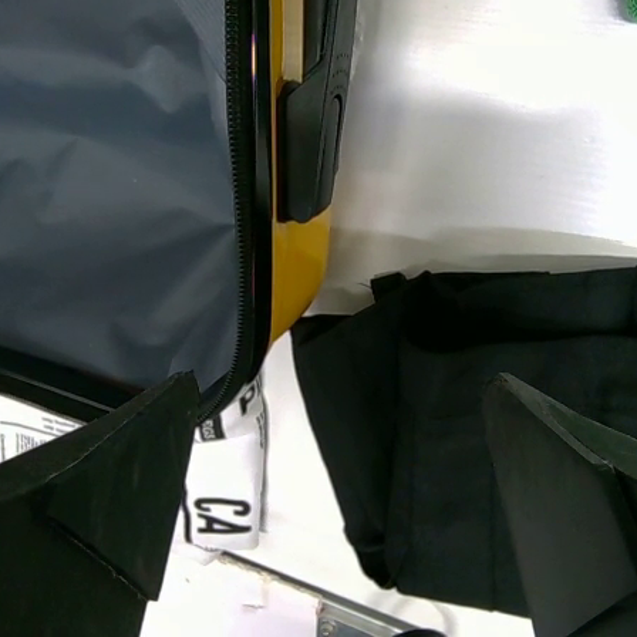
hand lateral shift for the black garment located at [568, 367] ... 10.2 cm to the right
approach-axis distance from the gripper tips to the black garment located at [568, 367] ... 6.1 cm
